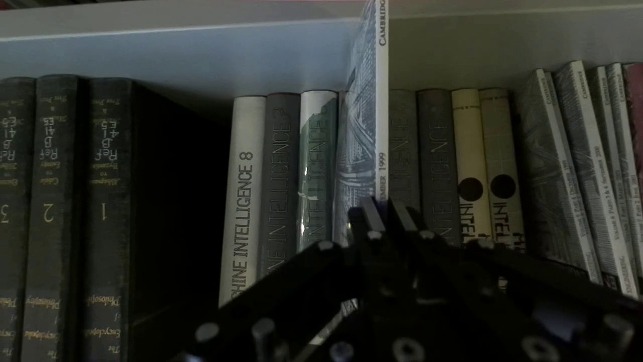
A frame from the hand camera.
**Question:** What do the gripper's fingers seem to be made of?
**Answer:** Dark metal or plastic

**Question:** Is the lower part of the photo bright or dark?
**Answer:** The lower part of the photo is quite dark.

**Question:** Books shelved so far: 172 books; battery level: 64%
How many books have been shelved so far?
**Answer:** So far, 172 books have been shelved.

**Question:** What's the depth of point [133, 29] in this frame? (Unit: metres) Roughly is fine. Reply in plain English.
**Answer:** Around 0.25 m.

**Question:** What is the direct line distance between point [554, 17] and the book at [382, 101]? (Unit: metres) Roughly is fine. Reply in plain English.
**Answer:** Around 0.15 m.

**Question:** Report the depth value at the book at [382, 101]. (Unit: metres) Roughly is fine. Reply in plain English.
**Answer:** Its depth is about 0.16 m.

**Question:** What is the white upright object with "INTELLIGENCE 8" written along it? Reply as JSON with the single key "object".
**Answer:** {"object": "book"}

